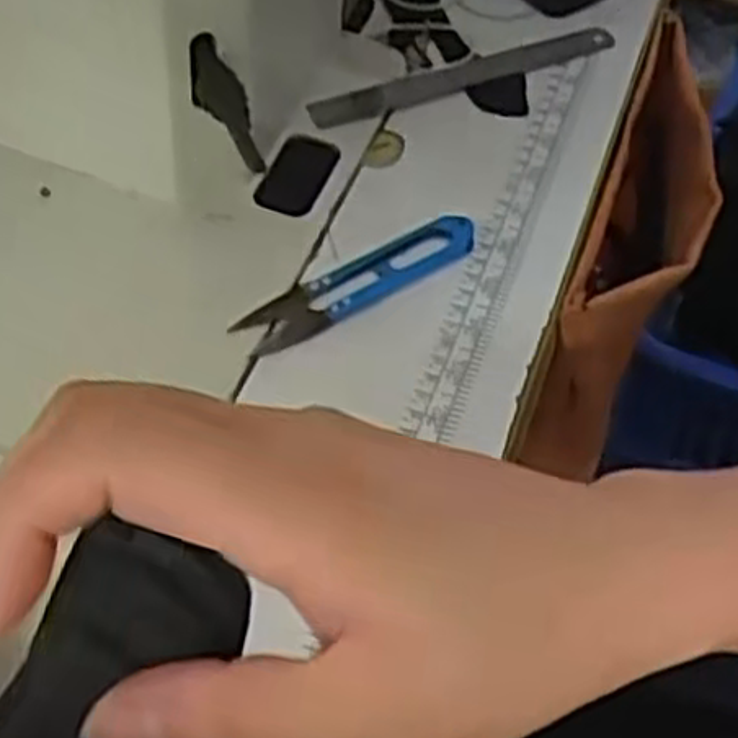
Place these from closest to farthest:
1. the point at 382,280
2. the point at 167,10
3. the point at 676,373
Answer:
the point at 167,10, the point at 382,280, the point at 676,373

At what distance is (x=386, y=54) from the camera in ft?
1.925

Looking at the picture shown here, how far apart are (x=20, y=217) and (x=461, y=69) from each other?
0.761 ft

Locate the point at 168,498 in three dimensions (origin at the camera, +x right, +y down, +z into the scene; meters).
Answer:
(-0.035, 0.023, 0.192)

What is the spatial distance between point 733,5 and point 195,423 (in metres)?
1.652

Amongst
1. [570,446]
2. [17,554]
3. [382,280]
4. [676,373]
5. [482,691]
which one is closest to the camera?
[17,554]

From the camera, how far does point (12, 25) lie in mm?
452

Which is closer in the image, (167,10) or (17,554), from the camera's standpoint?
(17,554)

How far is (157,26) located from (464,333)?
0.172 metres

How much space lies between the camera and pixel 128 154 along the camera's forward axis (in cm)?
49.6

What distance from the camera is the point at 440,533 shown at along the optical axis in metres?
0.208

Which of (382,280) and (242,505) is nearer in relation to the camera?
(242,505)

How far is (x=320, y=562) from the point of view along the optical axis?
19.8 centimetres

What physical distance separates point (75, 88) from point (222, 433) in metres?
0.316

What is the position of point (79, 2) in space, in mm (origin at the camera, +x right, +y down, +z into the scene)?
(-111, -141, 434)

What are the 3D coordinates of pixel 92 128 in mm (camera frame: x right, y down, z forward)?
(-120, -105, 489)

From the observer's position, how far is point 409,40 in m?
0.593

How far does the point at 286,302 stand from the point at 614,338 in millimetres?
160

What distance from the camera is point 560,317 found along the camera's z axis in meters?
0.488

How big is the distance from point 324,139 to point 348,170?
0.022 meters

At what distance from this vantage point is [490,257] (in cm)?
49.5

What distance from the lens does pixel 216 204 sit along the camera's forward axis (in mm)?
502
